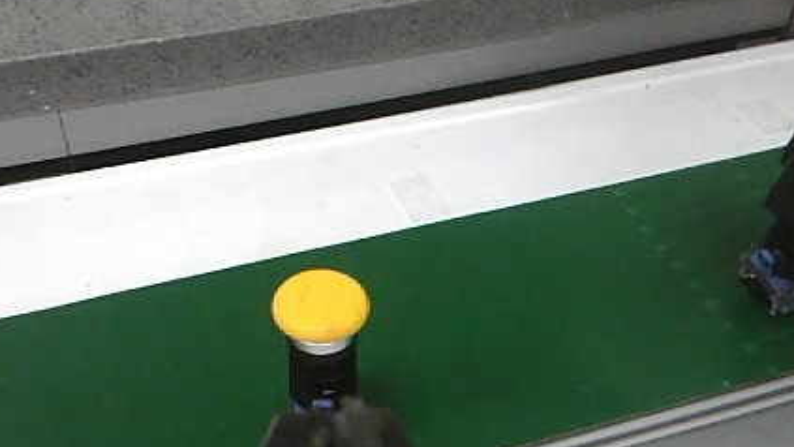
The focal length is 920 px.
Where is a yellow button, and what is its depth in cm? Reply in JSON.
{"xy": [320, 307], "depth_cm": 33.9}
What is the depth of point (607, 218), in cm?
49.8
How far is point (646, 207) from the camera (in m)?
0.50
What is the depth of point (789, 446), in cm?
47.2
